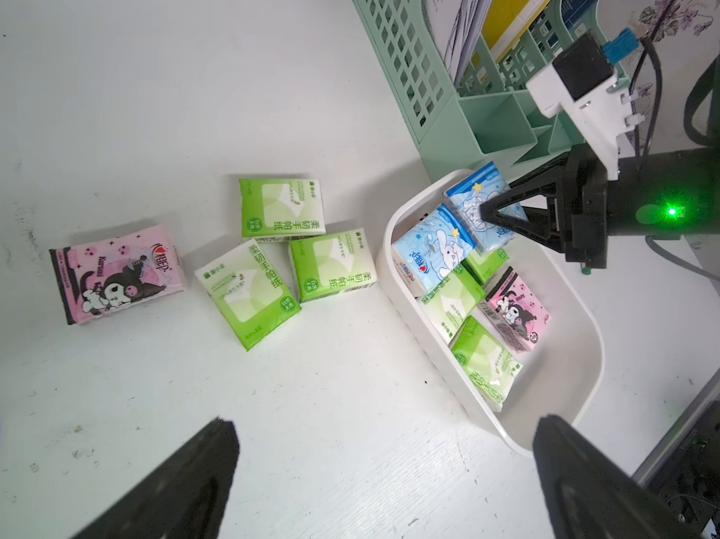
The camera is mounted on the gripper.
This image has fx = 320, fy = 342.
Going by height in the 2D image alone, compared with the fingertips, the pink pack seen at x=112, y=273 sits higher.
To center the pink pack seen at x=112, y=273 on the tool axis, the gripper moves 20.3 centimeters to the left and 3.1 centimeters down.
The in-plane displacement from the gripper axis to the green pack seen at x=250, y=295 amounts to 11.3 centimeters to the left and 5.9 centimeters down.
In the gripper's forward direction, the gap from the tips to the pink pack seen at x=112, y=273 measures 14.0 centimeters.
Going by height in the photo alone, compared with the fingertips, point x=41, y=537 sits lower.
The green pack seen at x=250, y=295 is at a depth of 26.1 centimeters.
